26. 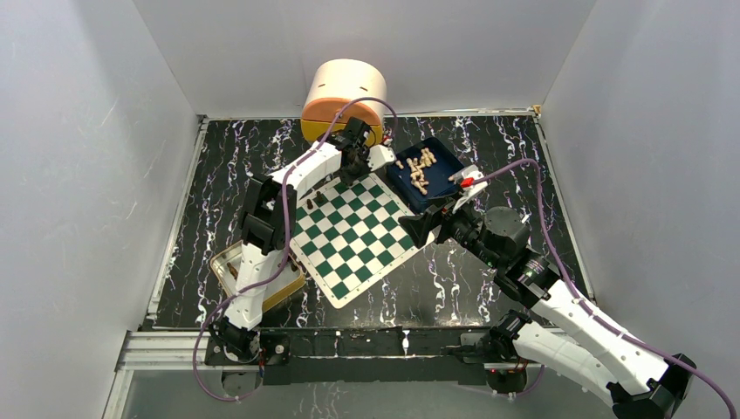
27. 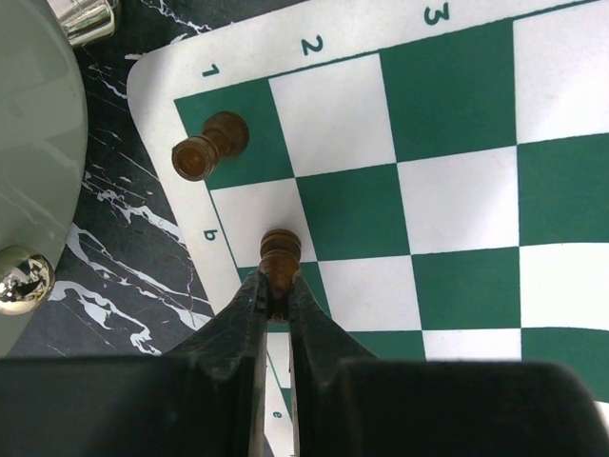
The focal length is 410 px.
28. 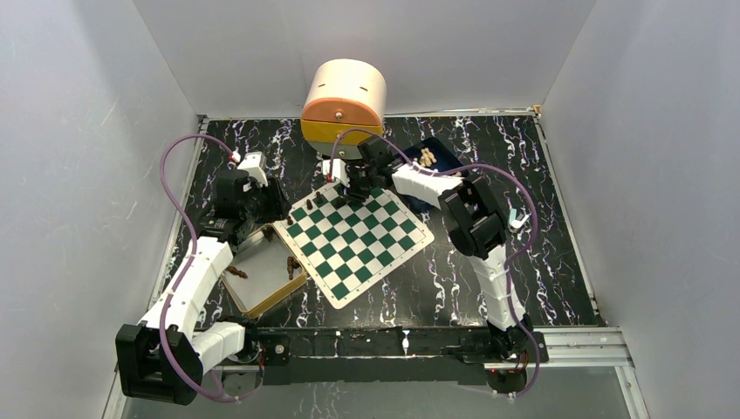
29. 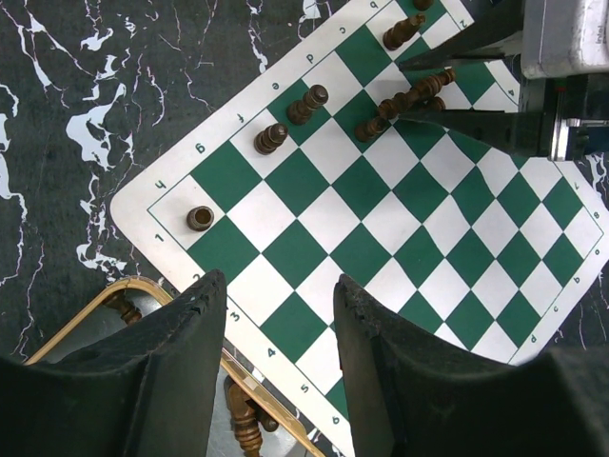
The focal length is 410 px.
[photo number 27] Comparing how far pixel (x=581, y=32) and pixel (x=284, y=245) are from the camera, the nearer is pixel (x=581, y=32).
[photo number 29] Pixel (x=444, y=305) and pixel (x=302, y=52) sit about 229 millimeters from each other.
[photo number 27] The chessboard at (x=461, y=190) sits 142 millimeters from the camera.
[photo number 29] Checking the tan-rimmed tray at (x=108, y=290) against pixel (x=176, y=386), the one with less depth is pixel (x=176, y=386).
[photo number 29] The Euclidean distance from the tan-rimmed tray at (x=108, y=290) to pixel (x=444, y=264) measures 255 millimeters.
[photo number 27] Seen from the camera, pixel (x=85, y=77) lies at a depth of 155 millimeters.
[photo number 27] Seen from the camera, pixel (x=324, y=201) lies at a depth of 156 millimeters.
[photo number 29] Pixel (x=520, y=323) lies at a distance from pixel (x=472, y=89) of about 207 millimeters.
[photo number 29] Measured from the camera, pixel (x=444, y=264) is 343 millimeters away.
